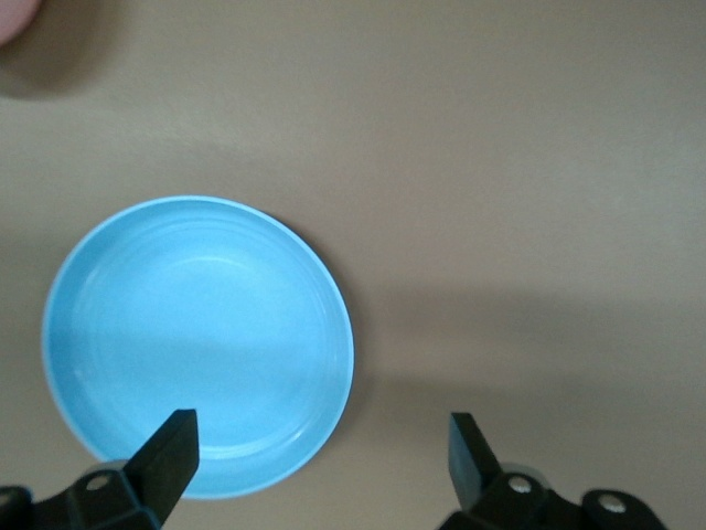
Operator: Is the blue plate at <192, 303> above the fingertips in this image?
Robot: Yes.
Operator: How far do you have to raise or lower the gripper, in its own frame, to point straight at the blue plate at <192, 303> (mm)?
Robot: It's 21 mm up in the gripper's frame.
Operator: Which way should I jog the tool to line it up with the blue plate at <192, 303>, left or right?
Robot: The blue plate at <192, 303>? left.
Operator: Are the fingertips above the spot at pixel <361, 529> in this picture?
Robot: Yes.
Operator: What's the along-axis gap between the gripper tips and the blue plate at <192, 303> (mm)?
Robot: 126 mm forward.
